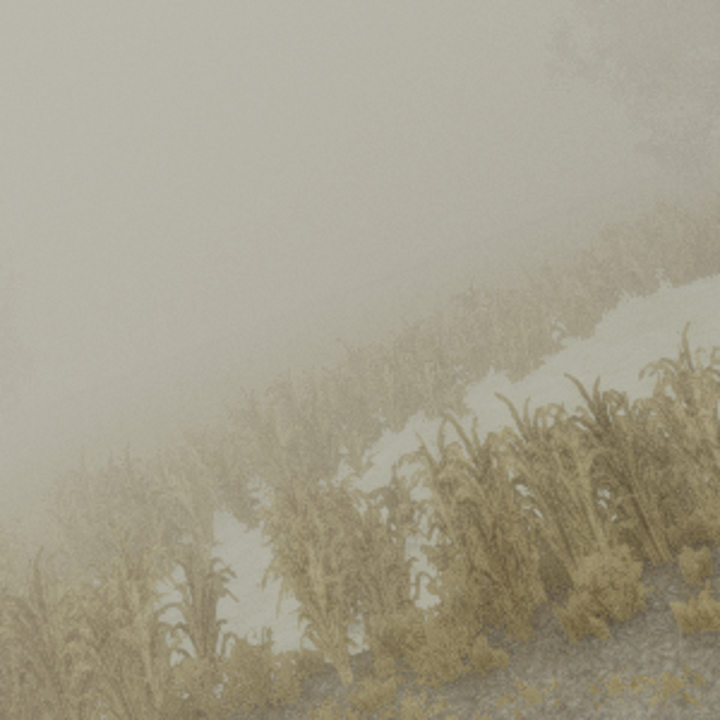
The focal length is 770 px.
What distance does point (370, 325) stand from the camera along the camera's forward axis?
33.4 m

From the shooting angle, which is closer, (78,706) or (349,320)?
(78,706)

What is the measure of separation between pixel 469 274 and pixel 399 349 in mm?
20473

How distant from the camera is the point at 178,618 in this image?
41.0 ft

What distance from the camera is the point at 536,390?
17.7m

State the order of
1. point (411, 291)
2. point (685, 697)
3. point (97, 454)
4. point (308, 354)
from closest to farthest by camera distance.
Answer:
1. point (685, 697)
2. point (97, 454)
3. point (308, 354)
4. point (411, 291)

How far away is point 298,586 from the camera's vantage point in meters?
7.70

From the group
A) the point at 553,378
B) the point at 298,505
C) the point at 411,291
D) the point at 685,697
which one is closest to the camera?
the point at 685,697

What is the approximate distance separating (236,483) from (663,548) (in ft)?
27.1

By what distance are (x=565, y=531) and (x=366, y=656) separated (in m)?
2.42

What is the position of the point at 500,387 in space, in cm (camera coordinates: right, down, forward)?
(335, 54, 1866)

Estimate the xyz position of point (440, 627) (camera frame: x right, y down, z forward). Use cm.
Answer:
(77, 250, 781)

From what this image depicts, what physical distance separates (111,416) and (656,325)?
27.3 metres

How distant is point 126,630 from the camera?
26.2 ft

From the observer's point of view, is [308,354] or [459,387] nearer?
[459,387]

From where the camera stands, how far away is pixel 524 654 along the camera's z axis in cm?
730

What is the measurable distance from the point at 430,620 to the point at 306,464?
7.78m

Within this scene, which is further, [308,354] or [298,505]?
[308,354]

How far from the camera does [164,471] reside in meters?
15.4
